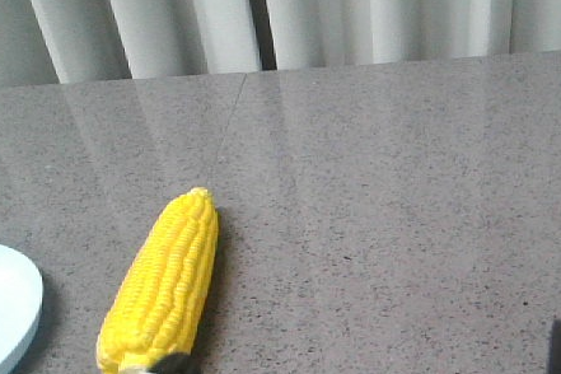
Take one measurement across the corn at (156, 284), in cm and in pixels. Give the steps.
True size ≈ 4.9 cm
Opposite edges: (129, 271), (203, 307)
Size in pixels = √((203 - 129)² + (307 - 271)²) = 82 px
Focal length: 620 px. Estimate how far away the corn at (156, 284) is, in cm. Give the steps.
Distance from the camera = focal length × true size / size in pixels = 620 × 4.9 / 82 = 37.0 cm
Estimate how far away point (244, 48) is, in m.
0.731
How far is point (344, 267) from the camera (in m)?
0.436
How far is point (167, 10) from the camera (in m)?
0.713
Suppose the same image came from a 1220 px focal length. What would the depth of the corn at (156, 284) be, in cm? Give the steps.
Distance from the camera = focal length × true size / size in pixels = 1220 × 4.9 / 82 = 72.9 cm
